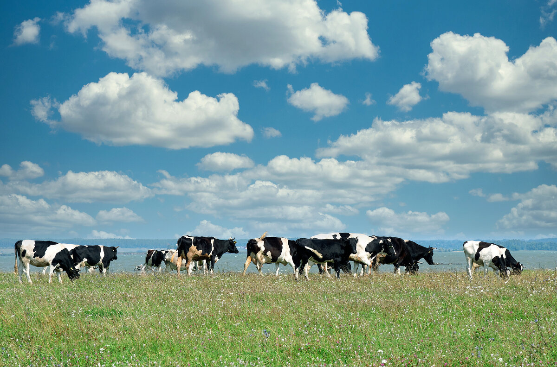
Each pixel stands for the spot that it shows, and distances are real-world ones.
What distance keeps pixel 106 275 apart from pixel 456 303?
1839 centimetres

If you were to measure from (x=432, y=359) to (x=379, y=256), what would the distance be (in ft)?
58.1

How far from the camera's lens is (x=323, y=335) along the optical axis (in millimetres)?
7695

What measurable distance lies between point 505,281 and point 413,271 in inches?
315

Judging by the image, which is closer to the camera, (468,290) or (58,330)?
(58,330)

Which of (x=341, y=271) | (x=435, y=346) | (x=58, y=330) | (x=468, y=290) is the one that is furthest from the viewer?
(x=341, y=271)

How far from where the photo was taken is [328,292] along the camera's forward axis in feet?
44.2

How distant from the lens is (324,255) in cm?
2009

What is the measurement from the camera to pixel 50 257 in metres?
21.2

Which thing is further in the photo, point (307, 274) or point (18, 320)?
point (307, 274)

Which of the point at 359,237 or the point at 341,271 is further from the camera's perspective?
the point at 341,271

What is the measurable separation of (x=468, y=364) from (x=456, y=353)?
0.46 meters

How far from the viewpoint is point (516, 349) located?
7129 millimetres

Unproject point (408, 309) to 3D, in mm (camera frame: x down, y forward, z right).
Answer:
(3127, 9992, 3207)

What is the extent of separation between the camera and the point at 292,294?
12648 millimetres

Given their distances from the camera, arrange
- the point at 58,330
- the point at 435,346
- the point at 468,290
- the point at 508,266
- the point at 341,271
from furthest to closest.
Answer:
the point at 341,271, the point at 508,266, the point at 468,290, the point at 58,330, the point at 435,346

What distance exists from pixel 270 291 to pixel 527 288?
8056mm

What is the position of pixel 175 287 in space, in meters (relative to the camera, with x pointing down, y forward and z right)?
(3.89, 15.14, -3.87)

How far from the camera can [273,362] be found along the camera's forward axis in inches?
273

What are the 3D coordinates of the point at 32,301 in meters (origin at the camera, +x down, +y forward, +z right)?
(3.62, 12.38, -7.53)

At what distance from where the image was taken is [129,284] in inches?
669

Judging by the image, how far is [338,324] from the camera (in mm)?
8727

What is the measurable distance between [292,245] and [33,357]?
1582 centimetres
